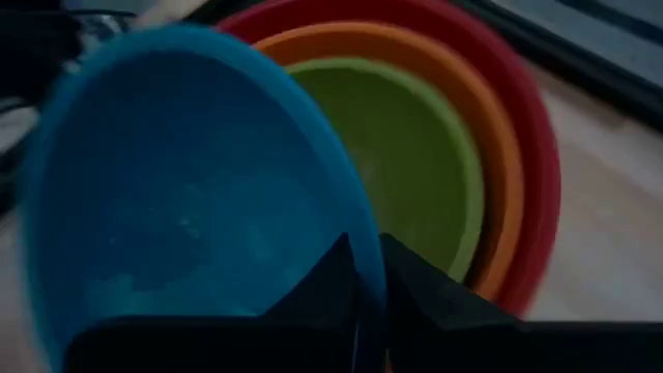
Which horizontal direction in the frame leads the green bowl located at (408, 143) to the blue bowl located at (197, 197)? left
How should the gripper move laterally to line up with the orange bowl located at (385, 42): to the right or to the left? right
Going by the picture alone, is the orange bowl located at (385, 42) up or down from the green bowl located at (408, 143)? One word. up
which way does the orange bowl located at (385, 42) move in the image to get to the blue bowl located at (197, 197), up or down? down
